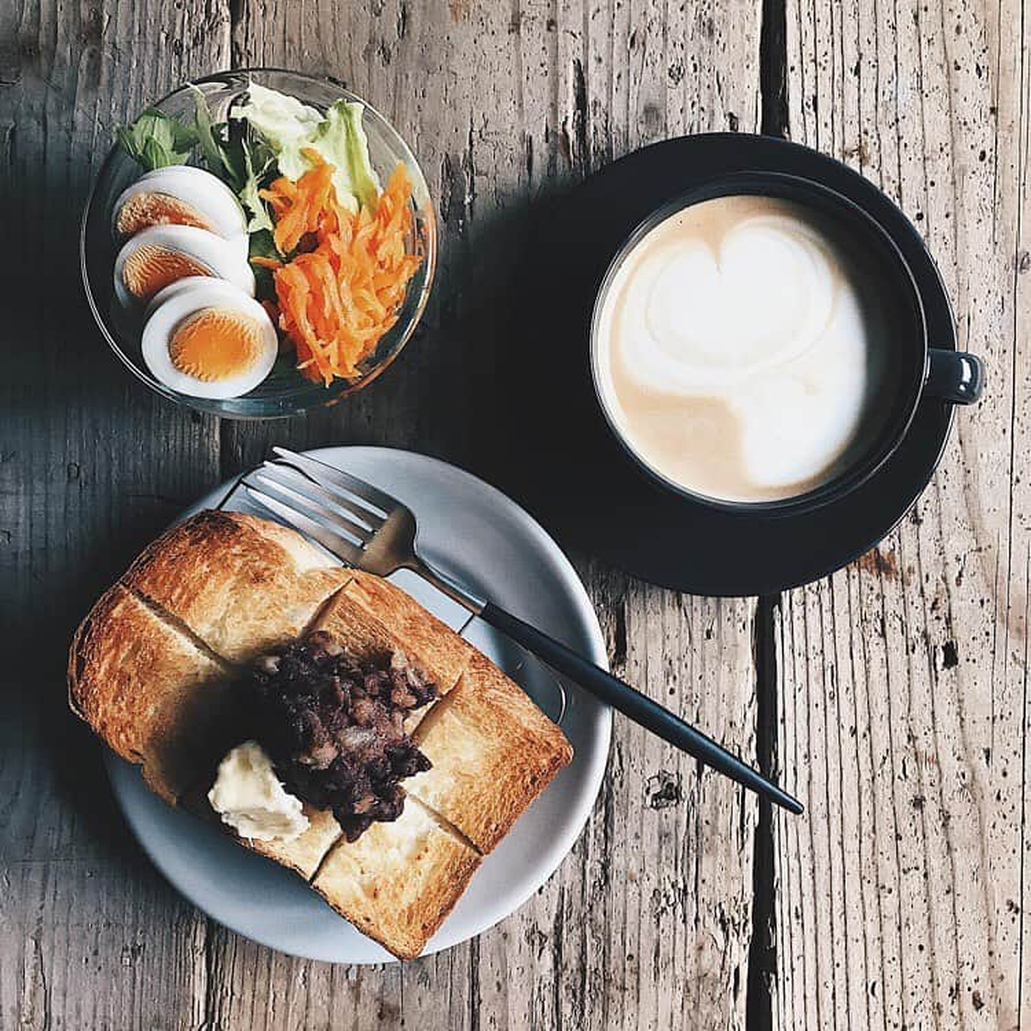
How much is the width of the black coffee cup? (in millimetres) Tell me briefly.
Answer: The black coffee cup is approximately 104 mm in width.
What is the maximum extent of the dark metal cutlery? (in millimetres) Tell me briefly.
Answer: Lengthwise, the dark metal cutlery comes in at around 195 mm.
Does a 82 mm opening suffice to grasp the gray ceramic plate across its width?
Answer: No.
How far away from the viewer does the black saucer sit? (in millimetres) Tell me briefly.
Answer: The z-distance from the camera to the black saucer is 555 mm.
